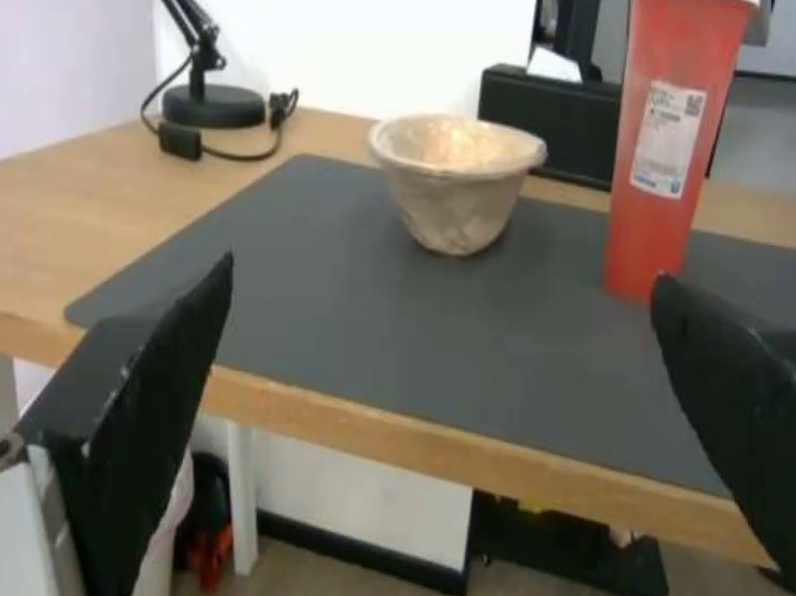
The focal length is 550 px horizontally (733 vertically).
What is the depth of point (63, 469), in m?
0.074
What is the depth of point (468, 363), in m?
0.332
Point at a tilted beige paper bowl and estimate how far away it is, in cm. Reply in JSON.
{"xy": [457, 179], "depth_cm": 39.8}
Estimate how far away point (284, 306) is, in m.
0.364
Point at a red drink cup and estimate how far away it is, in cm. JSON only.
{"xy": [676, 123], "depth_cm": 38.1}
